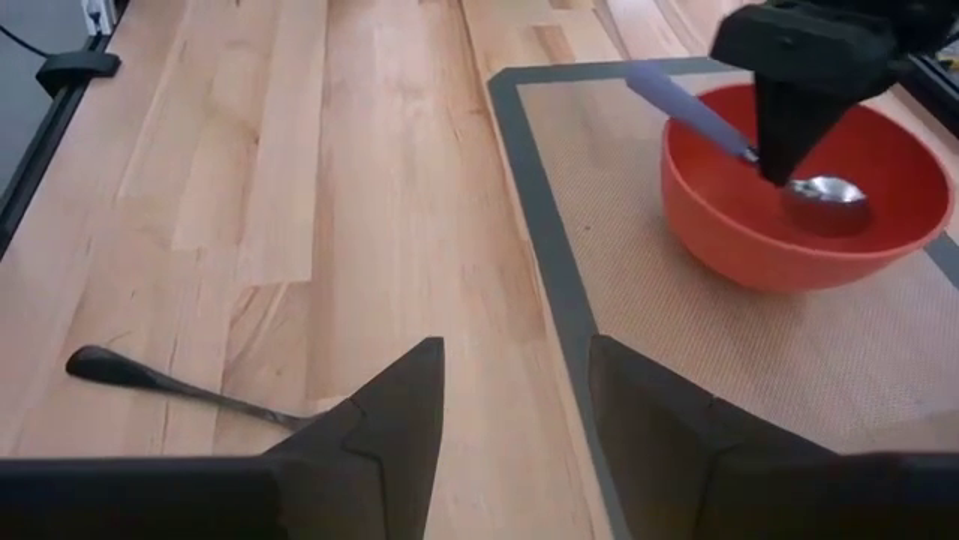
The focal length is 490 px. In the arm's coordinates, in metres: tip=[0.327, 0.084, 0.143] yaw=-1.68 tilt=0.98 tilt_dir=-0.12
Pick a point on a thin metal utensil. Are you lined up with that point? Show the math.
Thin metal utensil: pixel (101, 366)
Where the gripper would land if lowered straight down: (495, 501)
Error right in the picture ≈ -0.219 m
Error up in the picture ≈ 0.067 m
Picture right, in the arm's axes = (cos(yaw), sin(yaw)) = (cos(-1.68), sin(-1.68)) = (-0.109, -0.994)
Picture up, in the arm's axes = (-sin(yaw), cos(yaw)) = (0.994, -0.109)
Move = error right × picture right + error up × picture up = -0.219 × (-0.109, -0.994) + 0.067 × (0.994, -0.109) = (0.090, 0.210) m
New position = tip + move = (0.327, 0.084) + (0.090, 0.210) = (0.417, 0.294) m
Length of the move = √(0.090² + 0.210²) = 0.228 m
Lined up (within 0.02 m)? 0.228 ≥ 0.02, so no
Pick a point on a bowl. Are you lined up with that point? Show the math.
Bowl: pixel (734, 227)
Where the gripper would land if lowered straight down: (495, 501)
Error right in the picture ≈ 0.121 m
Error up in the picture ≈ 0.115 m
Picture right, in the arm's axes = (cos(yaw), sin(yaw)) = (cos(-1.68), sin(-1.68)) = (-0.109, -0.994)
Picture up, in the arm's axes = (-sin(yaw), cos(yaw)) = (0.994, -0.109)
Move = error right × picture right + error up × picture up = 0.121 × (-0.109, -0.994) + 0.115 × (0.994, -0.109) = (0.101, -0.133) m
New position = tip + move = (0.327, 0.084) + (0.101, -0.133) = (0.428, -0.049) m
Length of the move = √(0.101² + (-0.133)²) = 0.167 m
Lined up (within 0.02 m)? 0.167 ≥ 0.02, so no
